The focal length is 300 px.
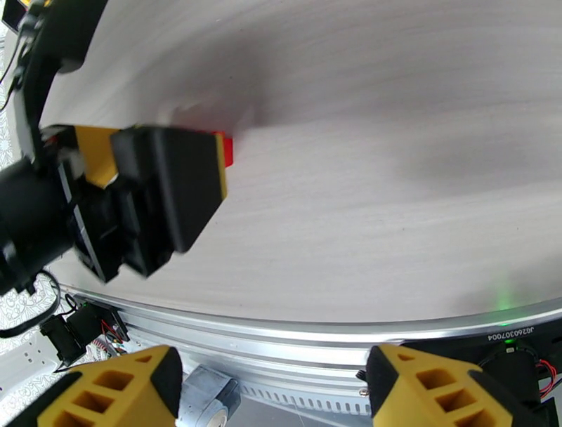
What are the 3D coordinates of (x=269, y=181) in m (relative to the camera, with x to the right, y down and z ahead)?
(-0.006, -0.023, 0.198)

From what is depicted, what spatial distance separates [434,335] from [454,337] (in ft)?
0.061

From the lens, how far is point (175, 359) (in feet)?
0.290

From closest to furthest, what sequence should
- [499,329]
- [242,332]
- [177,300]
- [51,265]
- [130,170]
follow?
1. [130,170]
2. [499,329]
3. [242,332]
4. [177,300]
5. [51,265]

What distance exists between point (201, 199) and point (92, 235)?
0.054 meters

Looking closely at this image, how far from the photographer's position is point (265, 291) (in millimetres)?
236

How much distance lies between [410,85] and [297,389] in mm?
293

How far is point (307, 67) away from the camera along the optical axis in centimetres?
15.7

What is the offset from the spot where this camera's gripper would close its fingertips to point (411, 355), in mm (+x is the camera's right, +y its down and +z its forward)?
(39, -6, -14)

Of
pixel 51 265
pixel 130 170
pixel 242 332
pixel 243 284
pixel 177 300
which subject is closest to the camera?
pixel 130 170

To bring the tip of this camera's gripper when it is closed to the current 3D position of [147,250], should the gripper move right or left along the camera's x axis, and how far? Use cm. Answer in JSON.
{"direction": "left", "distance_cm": 5.9}

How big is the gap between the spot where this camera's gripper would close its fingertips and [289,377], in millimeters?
214

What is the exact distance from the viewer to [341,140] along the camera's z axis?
0.167 meters

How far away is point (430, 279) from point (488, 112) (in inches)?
4.40

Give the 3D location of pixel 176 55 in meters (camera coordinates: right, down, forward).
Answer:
(-0.077, -0.122, 0.190)

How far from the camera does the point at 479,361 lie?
0.158 meters

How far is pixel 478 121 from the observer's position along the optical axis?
126mm

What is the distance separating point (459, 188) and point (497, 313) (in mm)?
101

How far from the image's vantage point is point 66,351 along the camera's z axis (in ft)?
1.145

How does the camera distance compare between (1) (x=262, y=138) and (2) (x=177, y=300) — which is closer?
(1) (x=262, y=138)

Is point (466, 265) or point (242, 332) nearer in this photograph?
point (466, 265)

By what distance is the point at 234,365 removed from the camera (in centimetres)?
30.1

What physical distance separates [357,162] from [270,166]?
0.057 meters

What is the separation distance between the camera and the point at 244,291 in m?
0.247

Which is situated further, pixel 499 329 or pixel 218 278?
pixel 218 278

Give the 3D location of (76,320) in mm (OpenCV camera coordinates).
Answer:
(-356, 183, 400)

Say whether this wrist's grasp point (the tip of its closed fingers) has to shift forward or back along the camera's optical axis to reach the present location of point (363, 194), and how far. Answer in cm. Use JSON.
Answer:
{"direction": "forward", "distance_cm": 8.3}
